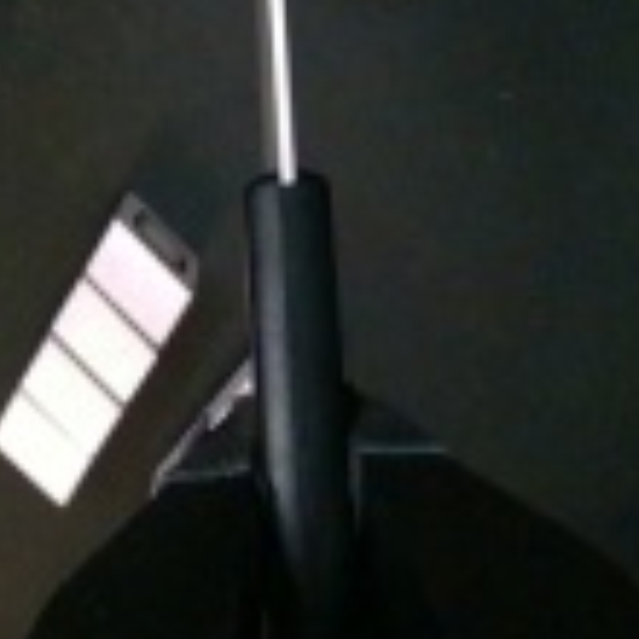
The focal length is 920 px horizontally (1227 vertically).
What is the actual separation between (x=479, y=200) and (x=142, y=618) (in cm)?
30.6

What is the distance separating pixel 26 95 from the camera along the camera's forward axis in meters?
0.356

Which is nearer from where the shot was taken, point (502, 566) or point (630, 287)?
point (502, 566)

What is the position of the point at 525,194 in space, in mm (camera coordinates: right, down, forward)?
(82, -38, 374)

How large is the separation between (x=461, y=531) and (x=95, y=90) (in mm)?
292

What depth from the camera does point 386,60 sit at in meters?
0.360

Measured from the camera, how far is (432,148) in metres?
0.368

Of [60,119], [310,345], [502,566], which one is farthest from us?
[60,119]

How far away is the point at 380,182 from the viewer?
37.1 cm

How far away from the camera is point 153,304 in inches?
13.50

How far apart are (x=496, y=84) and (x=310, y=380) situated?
26.9cm

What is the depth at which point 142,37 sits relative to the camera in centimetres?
35.3

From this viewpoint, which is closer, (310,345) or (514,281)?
(310,345)

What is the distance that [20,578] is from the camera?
0.408 meters

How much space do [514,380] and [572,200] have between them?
0.061 m

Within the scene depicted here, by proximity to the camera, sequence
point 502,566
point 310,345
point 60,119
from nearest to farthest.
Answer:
point 502,566
point 310,345
point 60,119

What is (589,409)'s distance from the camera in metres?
0.397

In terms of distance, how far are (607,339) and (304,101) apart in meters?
0.147

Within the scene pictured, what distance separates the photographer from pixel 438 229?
37.6cm

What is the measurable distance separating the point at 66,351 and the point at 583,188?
0.211 meters

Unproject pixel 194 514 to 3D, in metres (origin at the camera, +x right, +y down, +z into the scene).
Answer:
(-0.014, 0.016, 0.101)

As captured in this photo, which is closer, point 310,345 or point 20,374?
point 310,345

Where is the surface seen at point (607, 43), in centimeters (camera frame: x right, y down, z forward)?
(11.1, -8.0, 36.1)
